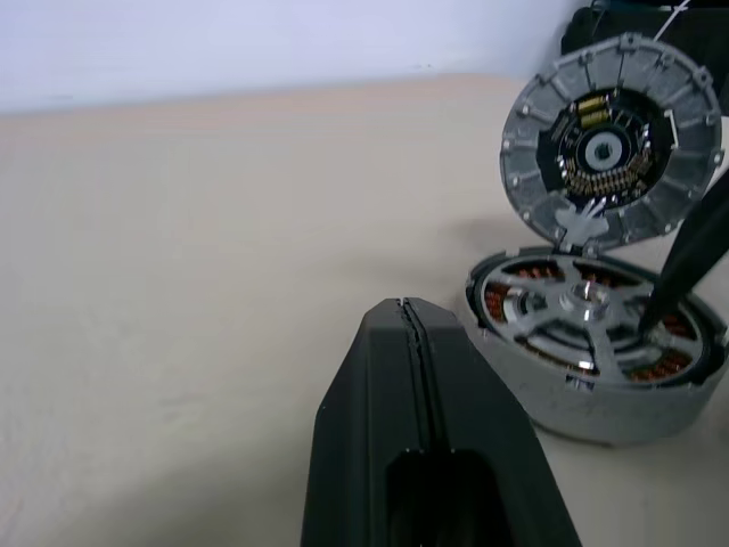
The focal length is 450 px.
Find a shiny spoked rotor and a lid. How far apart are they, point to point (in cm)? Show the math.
Shiny spoked rotor: at (567, 308), depth ≈ 16.2 cm
Lid: at (611, 145), depth ≈ 17.4 cm
Offset in the image plane ≈ 6.7 cm
Depth offset = 17.4 − 16.2 = 1.2 cm
Total distance = √(offset in the image plane² + depth offset²) = √(6.7² + 1.2²) = 6.8 cm
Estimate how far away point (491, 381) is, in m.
0.068
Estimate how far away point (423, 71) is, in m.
0.790
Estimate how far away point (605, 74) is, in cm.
16.5
